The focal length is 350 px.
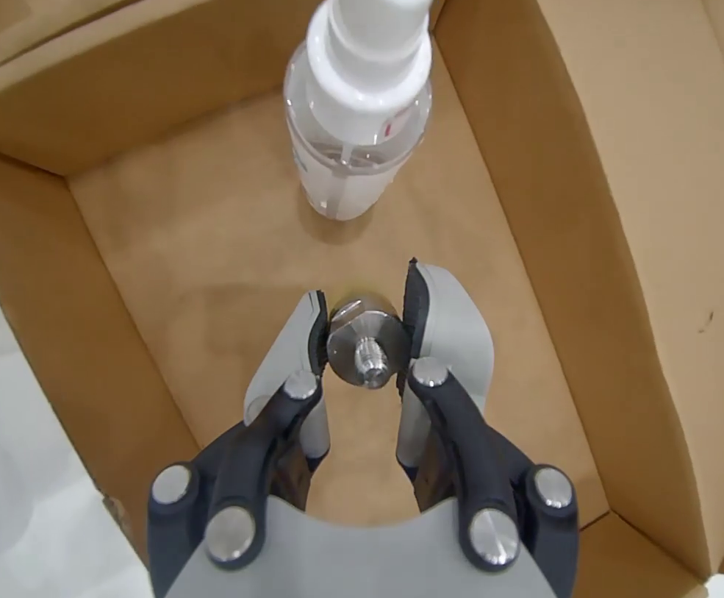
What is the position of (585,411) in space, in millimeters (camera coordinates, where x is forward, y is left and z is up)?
(202, -133, -68)

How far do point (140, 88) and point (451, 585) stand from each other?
18.7cm

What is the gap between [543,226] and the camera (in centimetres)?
17.1

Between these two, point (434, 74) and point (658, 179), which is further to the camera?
point (434, 74)

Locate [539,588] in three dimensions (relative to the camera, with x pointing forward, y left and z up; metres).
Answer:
(0.050, -0.027, -0.044)

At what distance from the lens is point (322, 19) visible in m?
0.068

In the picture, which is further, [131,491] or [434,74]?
[434,74]

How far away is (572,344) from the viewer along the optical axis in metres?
0.188

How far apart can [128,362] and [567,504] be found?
179 mm

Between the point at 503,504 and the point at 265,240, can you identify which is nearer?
the point at 503,504

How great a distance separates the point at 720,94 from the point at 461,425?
28.6cm

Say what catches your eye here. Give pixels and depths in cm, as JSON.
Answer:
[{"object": "spray bottle", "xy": [359, 126], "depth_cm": 8.1}]

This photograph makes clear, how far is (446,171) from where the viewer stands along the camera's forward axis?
19.0 centimetres

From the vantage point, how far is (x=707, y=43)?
19.4cm

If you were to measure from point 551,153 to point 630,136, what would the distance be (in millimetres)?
34

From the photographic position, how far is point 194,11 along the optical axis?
0.116m

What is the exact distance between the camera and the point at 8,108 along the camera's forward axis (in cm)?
11.8

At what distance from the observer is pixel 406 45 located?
62 millimetres
